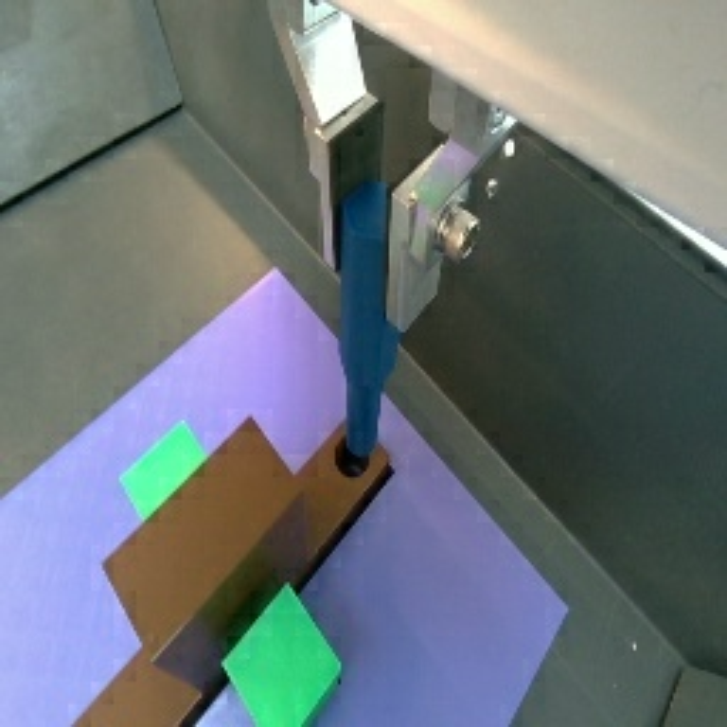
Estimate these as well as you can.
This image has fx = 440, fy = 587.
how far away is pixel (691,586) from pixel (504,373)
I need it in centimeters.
About 13.7 cm
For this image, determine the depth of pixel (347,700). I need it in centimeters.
About 19.8 cm
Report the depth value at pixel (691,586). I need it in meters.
About 0.250 m
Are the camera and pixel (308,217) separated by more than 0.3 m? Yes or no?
Yes
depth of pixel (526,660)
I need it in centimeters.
About 21.0 cm
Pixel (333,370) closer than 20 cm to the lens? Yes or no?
No
